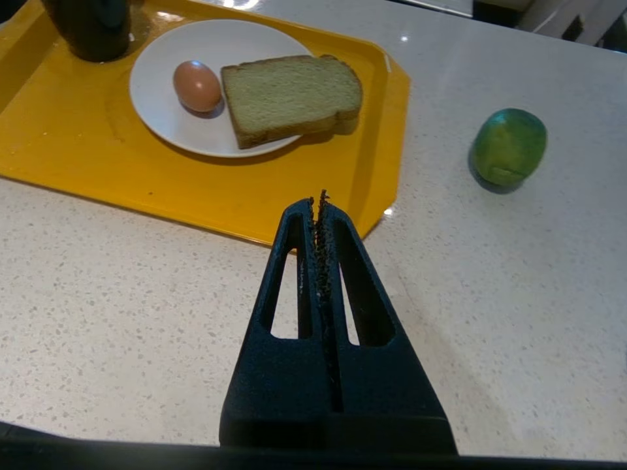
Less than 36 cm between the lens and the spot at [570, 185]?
no
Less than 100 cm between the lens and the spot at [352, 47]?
yes
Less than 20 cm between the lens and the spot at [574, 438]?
no
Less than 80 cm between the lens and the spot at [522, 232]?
yes
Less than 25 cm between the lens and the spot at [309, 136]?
no
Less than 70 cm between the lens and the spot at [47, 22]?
yes
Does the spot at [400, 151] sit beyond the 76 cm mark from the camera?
no
